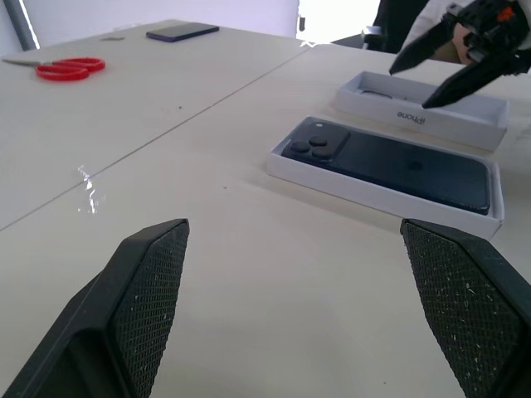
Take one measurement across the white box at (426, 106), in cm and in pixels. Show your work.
Real span ≈ 18.4 cm
Edge pixels: (344, 85), (507, 128)
Apparent span = √((507 − 344)² + (128 − 85)²) = 169 px
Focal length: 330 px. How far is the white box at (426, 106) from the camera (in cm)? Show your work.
Distance = focal length × real span ÷ apparent span = 330 × 18.4 ÷ 169 = 35.9 cm
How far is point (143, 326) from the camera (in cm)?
6.8
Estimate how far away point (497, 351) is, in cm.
6.1
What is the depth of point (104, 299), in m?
0.060
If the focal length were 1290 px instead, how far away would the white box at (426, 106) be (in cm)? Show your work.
Distance = focal length × real span ÷ apparent span = 1290 × 18.4 ÷ 169 = 140.4 cm
